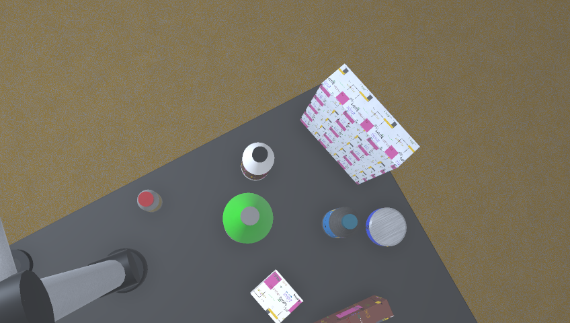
<question>How far away does the bottle at (341, 223) sit from the point where this was shot? A rough figure will do.</question>
<answer>Maybe 102 centimetres.</answer>
<question>How far away does the point at (558, 46) sit from the point where this was shot? A rough figure will do.</question>
<answer>Maybe 217 centimetres.</answer>
<question>How far away does the point at (415, 42) sit from the point where this was shot? A rough figure will do.</question>
<answer>Maybe 210 centimetres.</answer>
